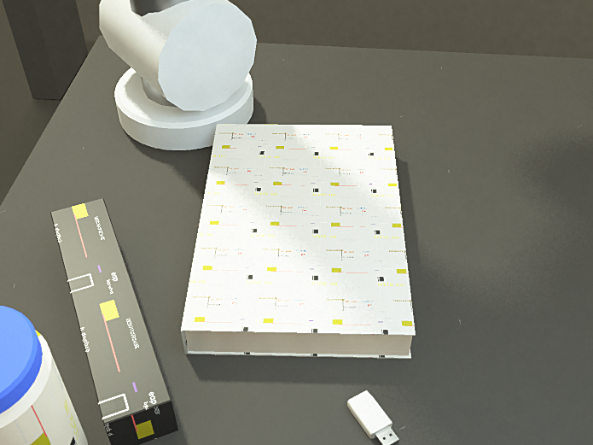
Any idea how far the box at x=113, y=329 is from the plug at x=373, y=419, in cm? Answer in JSON.
=> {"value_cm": 19.5}
farther from camera: the plug at x=373, y=419 or the book at x=300, y=246? Answer in JSON.
=> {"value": "book"}
I'm wondering how far the book at x=300, y=246 is from pixel x=402, y=32. Give it in cm. Answer in JSON.
=> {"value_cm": 194.9}
Distance between pixel x=335, y=93 and pixel x=148, y=418 please
Give it in cm. Answer in JSON.
=> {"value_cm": 44.0}
How far away does the box at x=113, y=329 sit from the point where this was shot, in cm? Answer in JSON.
=> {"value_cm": 51.4}
How far away from the viewer does pixel x=241, y=66 sit, in cm? Answer in JSON.
=> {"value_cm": 70.0}
Pixel x=277, y=354 and pixel x=402, y=32: which is further from the camera? Answer in JSON.
=> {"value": "pixel x=402, y=32"}
